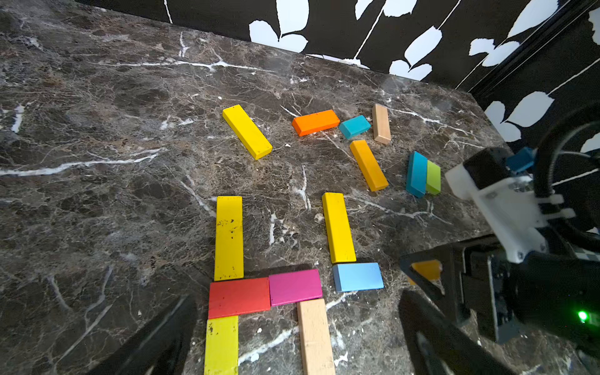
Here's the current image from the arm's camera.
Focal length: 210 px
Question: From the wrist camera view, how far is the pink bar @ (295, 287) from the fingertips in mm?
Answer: 150

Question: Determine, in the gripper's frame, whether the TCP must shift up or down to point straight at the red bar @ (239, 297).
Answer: down

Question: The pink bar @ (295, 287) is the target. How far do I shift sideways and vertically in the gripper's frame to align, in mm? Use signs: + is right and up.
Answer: (1, -116)

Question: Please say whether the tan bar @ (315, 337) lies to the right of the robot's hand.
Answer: yes

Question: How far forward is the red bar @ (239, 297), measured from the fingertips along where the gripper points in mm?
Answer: 78

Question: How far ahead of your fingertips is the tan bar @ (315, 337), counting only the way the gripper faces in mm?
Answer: 64

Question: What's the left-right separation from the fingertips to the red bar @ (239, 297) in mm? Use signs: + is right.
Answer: -56

